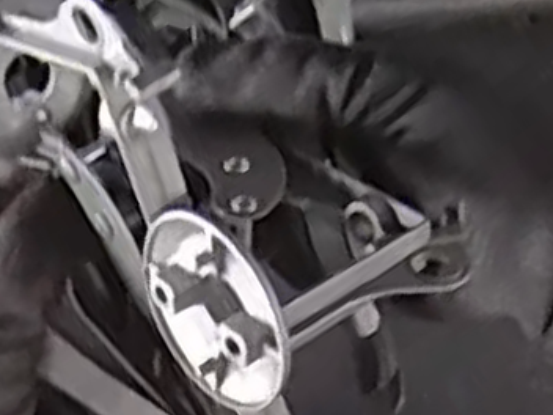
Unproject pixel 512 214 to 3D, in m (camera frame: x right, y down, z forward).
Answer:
(0.061, 0.002, 0.280)

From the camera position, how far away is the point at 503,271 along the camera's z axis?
28.7 cm

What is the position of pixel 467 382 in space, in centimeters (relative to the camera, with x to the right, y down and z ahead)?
(7.6, 6.9, 43.4)

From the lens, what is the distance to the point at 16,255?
10.44 inches

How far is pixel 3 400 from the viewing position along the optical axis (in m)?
0.262

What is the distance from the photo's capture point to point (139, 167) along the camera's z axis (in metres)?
0.245

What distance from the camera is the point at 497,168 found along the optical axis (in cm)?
27.8

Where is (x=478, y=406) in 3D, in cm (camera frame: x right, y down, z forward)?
(7.9, 7.8, 42.9)

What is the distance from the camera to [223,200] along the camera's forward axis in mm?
252

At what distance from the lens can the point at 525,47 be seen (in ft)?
1.758

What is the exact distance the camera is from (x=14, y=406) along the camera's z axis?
0.866ft

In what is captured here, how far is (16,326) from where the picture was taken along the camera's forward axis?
0.866 ft
